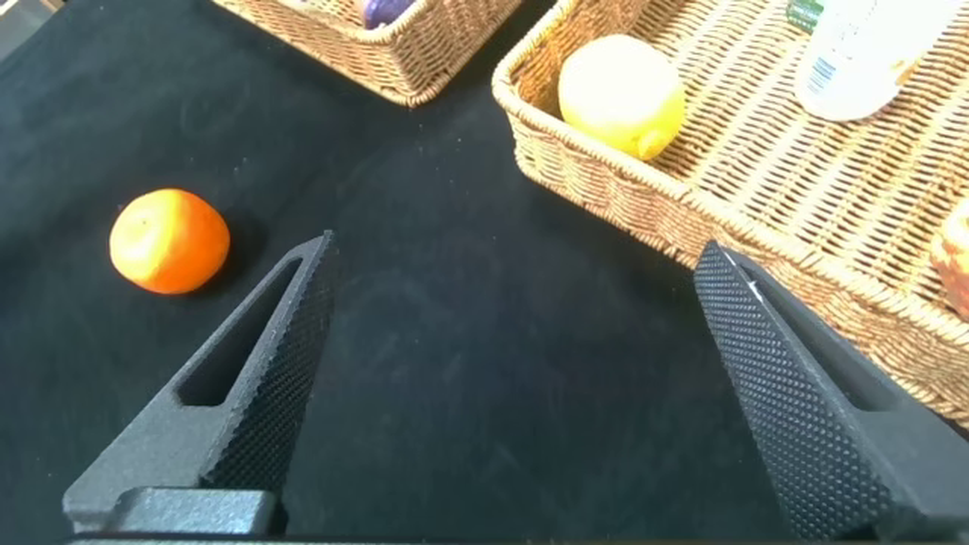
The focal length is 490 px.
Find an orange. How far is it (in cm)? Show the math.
Pixel: (170, 232)
Opposite edges: (119, 217), (220, 267)
Apparent span = sqrt((220 - 119)**2 + (267 - 217)**2) = 113 px
Real span ~ 7.5 cm
Distance = focal length * real span / apparent span = 490 * 7.5 / 113 = 32.5 cm
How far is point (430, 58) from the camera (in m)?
0.360
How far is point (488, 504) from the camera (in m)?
0.249
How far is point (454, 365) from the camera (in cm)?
28.6
